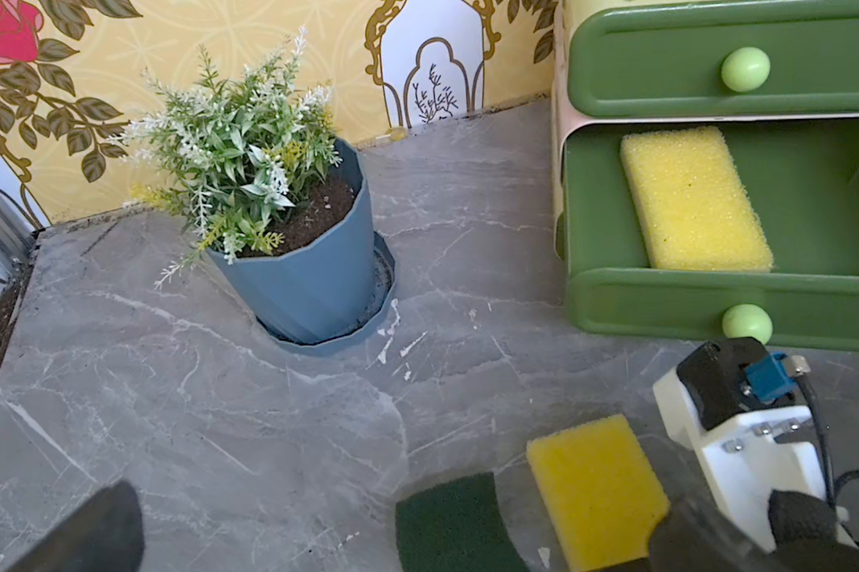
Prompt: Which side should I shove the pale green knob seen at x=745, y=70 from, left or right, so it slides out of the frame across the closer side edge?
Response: left

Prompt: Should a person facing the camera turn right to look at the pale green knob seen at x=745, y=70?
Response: no

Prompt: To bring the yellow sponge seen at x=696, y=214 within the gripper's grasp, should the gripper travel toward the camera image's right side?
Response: yes

